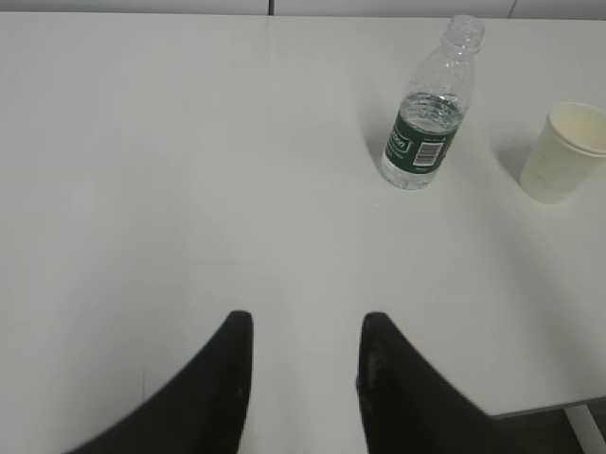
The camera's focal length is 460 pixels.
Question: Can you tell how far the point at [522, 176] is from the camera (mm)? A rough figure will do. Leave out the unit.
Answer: 508

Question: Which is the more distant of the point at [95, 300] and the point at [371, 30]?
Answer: point at [371, 30]

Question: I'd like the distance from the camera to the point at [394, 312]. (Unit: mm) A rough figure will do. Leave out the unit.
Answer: 395

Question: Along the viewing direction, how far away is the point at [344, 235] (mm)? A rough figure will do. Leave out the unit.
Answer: 445

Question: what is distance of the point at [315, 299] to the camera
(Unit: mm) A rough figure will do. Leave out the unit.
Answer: 397

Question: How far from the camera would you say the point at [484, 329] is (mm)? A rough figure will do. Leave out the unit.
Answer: 393

